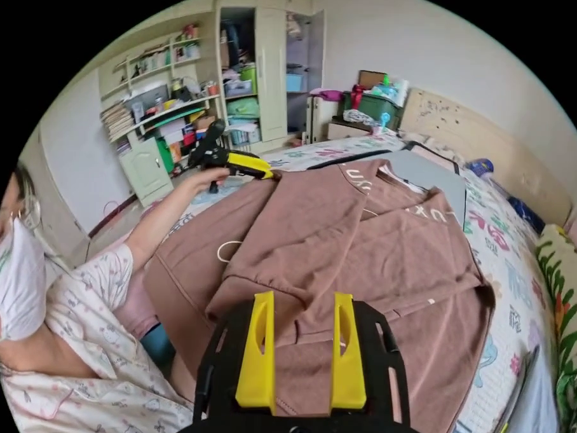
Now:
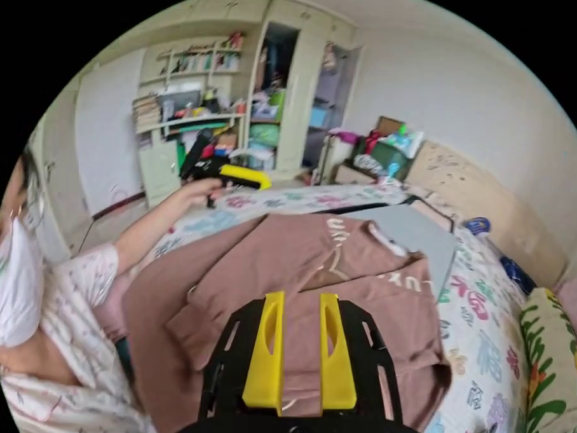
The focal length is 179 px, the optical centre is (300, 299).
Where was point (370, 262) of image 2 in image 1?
[392, 199]
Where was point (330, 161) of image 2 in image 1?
[318, 121]
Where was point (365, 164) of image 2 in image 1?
[356, 118]
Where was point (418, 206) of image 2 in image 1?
[419, 151]
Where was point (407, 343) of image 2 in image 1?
[449, 265]
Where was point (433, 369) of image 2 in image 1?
[475, 291]
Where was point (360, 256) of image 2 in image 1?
[382, 195]
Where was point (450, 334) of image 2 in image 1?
[481, 261]
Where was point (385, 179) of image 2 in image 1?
[379, 129]
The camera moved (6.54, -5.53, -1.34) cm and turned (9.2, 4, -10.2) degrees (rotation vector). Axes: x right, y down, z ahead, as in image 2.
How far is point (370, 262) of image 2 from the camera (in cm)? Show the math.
In image 1: (392, 199)
Lens distortion: too large to triangulate
Depth by eye ≈ 48.1 cm
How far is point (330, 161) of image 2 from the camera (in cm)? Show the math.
In image 1: (318, 121)
Lens distortion: too large to triangulate
Depth by eye ≈ 190.1 cm
